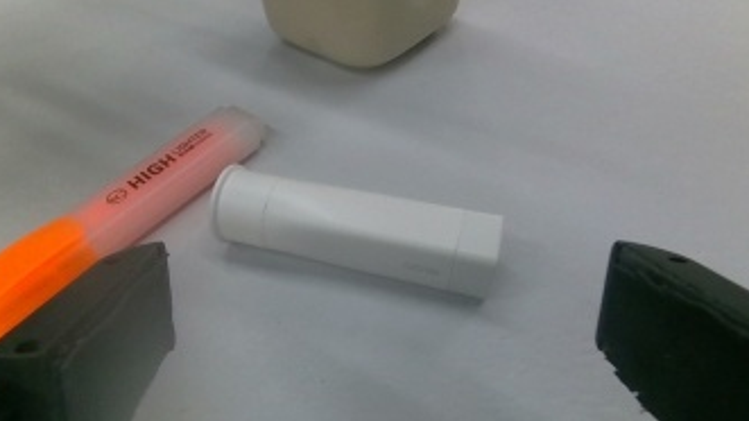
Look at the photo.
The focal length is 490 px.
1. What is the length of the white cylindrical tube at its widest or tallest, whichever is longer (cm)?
roughly 8.7 centimetres
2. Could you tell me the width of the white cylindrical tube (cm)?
roughly 2.3 centimetres
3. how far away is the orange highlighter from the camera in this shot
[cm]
roughly 14.9 centimetres
